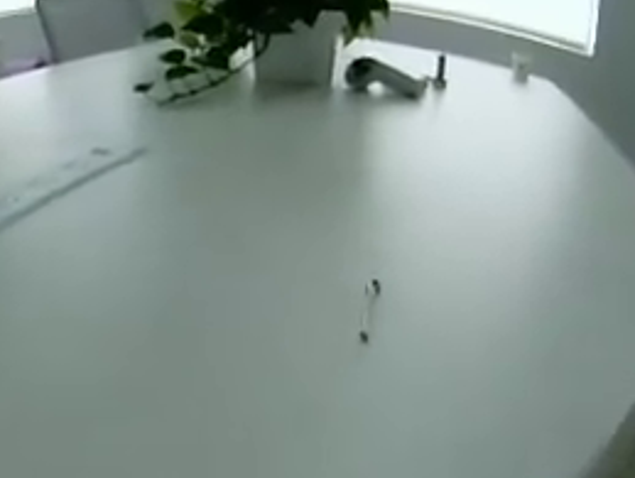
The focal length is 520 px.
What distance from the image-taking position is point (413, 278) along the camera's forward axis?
302mm

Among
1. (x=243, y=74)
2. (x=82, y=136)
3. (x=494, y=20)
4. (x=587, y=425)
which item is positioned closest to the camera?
(x=587, y=425)

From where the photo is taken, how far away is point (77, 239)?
0.301 meters

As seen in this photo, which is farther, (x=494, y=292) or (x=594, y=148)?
(x=594, y=148)

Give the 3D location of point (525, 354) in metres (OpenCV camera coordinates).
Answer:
(0.111, 0.053, 0.252)

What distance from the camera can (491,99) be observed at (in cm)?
97.4

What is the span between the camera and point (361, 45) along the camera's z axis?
62.66 inches

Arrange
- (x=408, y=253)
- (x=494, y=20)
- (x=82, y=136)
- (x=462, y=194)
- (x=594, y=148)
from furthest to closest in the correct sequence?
(x=494, y=20), (x=594, y=148), (x=82, y=136), (x=462, y=194), (x=408, y=253)

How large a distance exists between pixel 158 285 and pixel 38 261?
0.268 ft

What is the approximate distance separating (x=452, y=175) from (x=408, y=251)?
186 mm

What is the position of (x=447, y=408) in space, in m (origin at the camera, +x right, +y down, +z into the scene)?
(0.058, 0.068, 0.209)

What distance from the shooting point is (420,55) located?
62.97 inches

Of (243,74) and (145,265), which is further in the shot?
(243,74)

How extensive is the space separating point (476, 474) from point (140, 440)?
0.129 meters

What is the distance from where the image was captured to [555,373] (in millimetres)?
240

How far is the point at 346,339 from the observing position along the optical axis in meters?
0.242

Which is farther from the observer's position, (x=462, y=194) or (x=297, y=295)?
(x=462, y=194)

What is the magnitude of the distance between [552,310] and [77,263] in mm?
285

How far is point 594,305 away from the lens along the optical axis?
1.013 feet

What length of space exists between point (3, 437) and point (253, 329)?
12.3 cm

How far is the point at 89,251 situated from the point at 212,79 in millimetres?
587

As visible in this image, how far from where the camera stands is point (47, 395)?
18.2 centimetres

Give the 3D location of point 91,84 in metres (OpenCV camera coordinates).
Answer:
(-0.356, -0.272, 0.786)
